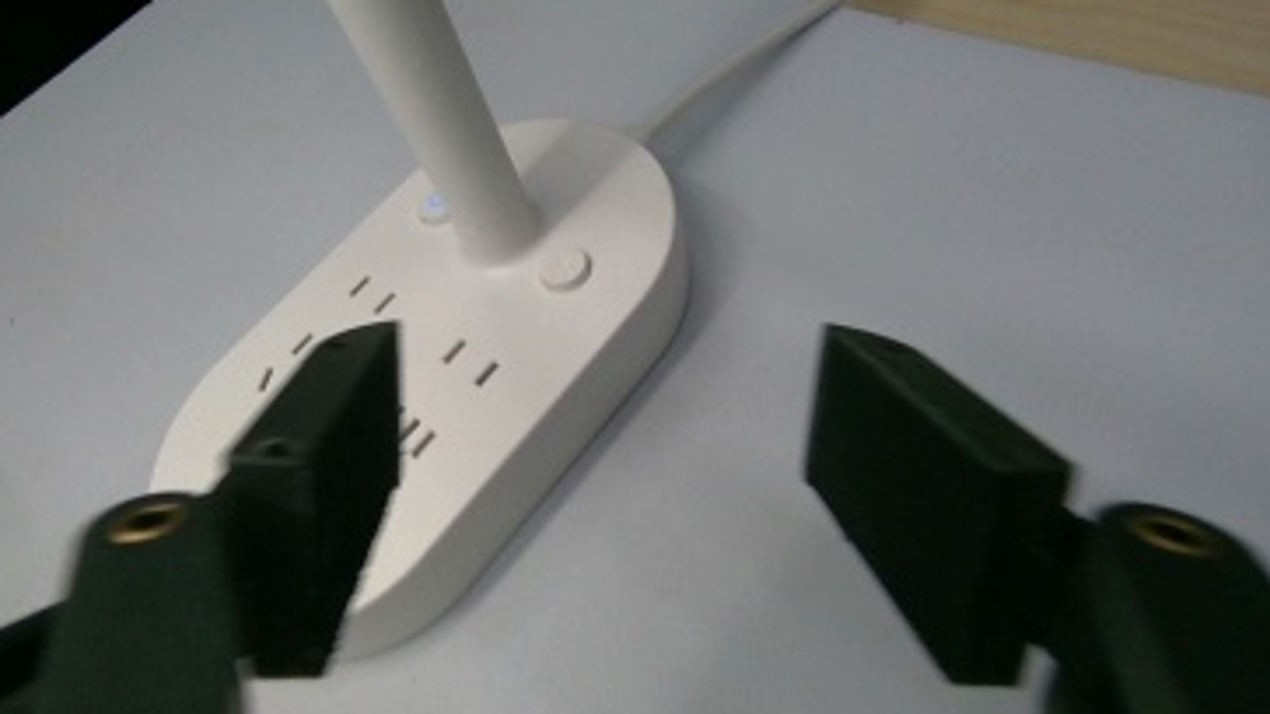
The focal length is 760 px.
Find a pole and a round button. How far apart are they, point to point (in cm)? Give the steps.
Pole: pixel (404, 57), depth ≈ 16.4 cm
Round button: pixel (561, 267), depth ≈ 20.8 cm
Difference in the image plane ≈ 5.5 cm
Depth difference = 20.8 − 16.4 = 4.4 cm
Straight-line distance = √(difference in the image plane² + depth difference²) = √(5.5² + 4.4²) = 7.0 cm
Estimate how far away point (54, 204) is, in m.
0.367
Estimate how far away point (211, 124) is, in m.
0.364
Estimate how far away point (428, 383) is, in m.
0.202
